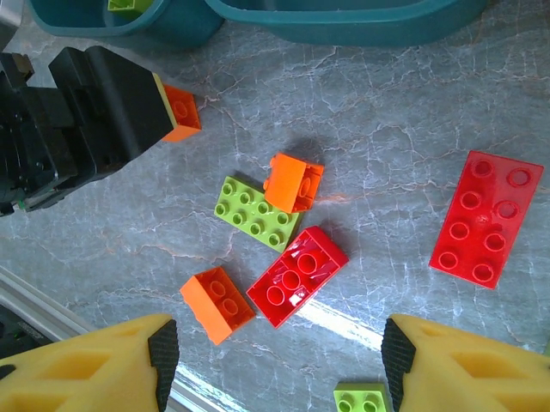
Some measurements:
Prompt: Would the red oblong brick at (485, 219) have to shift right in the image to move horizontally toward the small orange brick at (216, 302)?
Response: No

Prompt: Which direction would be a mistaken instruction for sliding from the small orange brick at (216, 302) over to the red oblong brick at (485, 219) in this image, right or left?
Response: Left

